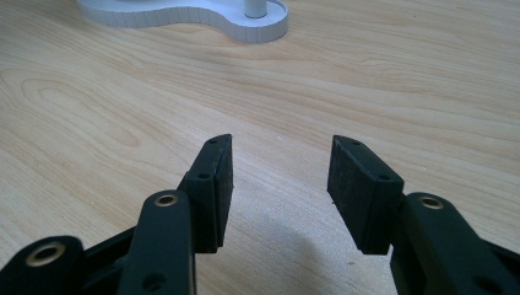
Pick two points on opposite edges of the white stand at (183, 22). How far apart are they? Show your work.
Actual size ≈ 18.1 cm
Opposite edges: (99, 22), (287, 22)
Size in the image = 287 − 99 = 188 px
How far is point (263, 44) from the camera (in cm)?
22.8
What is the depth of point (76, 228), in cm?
12.8
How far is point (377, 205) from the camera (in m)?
0.075
